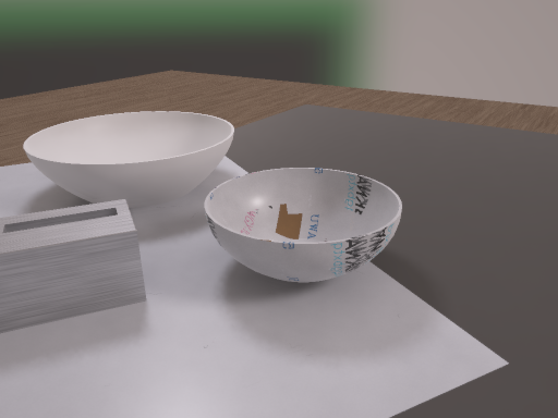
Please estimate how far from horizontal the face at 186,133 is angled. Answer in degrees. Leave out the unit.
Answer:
56
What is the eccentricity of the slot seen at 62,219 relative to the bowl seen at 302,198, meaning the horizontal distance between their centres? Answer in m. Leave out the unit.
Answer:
0.146
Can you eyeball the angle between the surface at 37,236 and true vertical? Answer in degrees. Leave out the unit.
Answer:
90
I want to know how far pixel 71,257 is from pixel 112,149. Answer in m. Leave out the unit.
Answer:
0.272
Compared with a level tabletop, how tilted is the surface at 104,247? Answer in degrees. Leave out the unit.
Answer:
90
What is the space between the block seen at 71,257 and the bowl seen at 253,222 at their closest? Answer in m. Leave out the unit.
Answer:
0.042
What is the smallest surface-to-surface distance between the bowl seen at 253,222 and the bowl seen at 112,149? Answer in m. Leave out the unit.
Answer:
0.057
